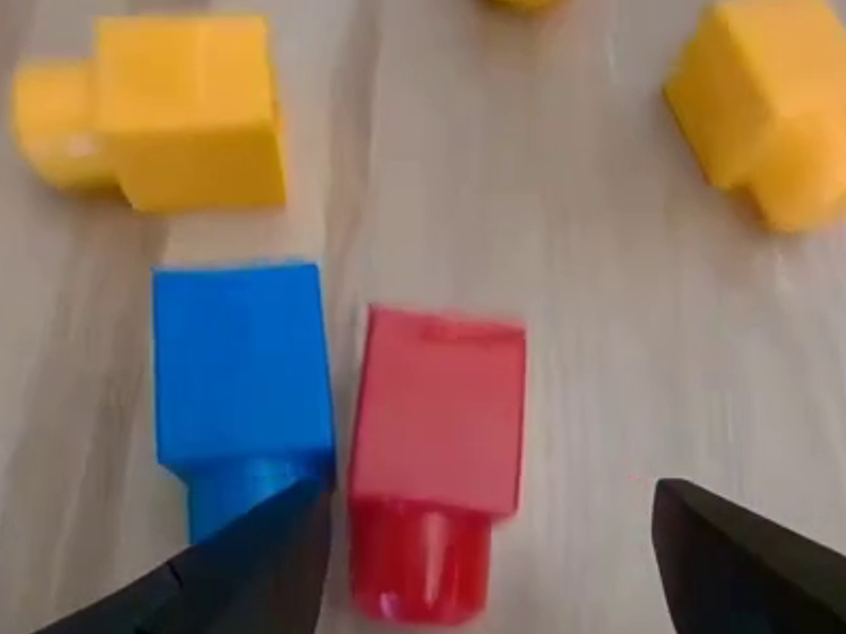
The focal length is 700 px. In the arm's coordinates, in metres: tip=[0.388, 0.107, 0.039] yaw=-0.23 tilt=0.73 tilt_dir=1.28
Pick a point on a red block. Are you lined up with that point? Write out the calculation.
Red block: pixel (434, 477)
Spot straight below the gripper: (490, 508)
Offset right in the picture ≈ -0.009 m
Offset up in the picture ≈ 0.005 m
Picture right, in the arm's axes = (cos(yaw), sin(yaw)) = (cos(-0.23), sin(-0.23)) = (0.974, -0.228)
Picture up, in the arm's axes = (-sin(yaw), cos(yaw)) = (0.228, 0.974)
Move = offset right * picture right + offset up * picture up = -0.009 * (0.974, -0.228) + 0.005 * (0.228, 0.974) = (-0.008, 0.007) m
Goal = tip + move = (0.388, 0.107) + (-0.008, 0.007) = (0.380, 0.114) m
Distance to move = sqrt((-0.008)^2 + 0.007^2) = 0.011 m
Lined up (within 0.02 m)? 0.011 < 0.02, so yes
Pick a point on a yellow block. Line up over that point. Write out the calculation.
Yellow block: pixel (169, 101)
Spot straight below the gripper: (490, 508)
Offset right in the picture ≈ -0.064 m
Offset up in the picture ≈ 0.086 m
Picture right, in the arm's axes = (cos(yaw), sin(yaw)) = (cos(-0.23), sin(-0.23)) = (0.974, -0.228)
Picture up, in the arm's axes = (-sin(yaw), cos(yaw)) = (0.228, 0.974)
Move = offset right * picture right + offset up * picture up = -0.064 * (0.974, -0.228) + 0.086 * (0.228, 0.974) = (-0.043, 0.098) m
Goal = tip + move = (0.388, 0.107) + (-0.043, 0.098) = (0.345, 0.205) m
Distance to move = sqrt((-0.043)^2 + 0.098^2) = 0.107 m
Lined up already (within 0.02 m)? 0.107 >= 0.02, so no
